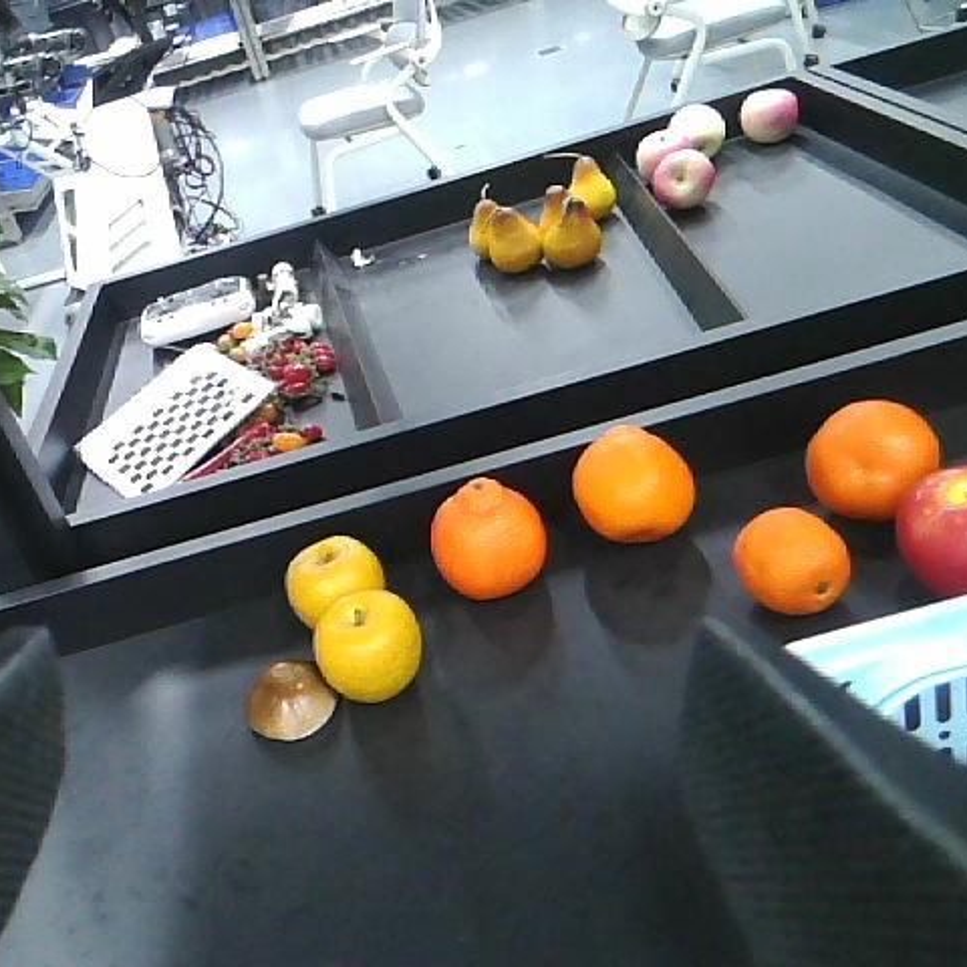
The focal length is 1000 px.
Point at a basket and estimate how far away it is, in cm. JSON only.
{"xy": [951, 669], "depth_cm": 47.5}
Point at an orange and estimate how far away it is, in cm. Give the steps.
Location: (875, 448)
Edge pixels: (827, 504), (911, 412)
Span in the image = √((911 − 827)² + (504 − 412)²) = 125 px
Real span ≈ 8.9 cm
Depth = focal length × real span / span in the image = 1000 × 8.9 / 125 = 71.2 cm
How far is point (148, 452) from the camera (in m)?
1.14
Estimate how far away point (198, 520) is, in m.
0.96
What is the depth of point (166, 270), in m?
1.52
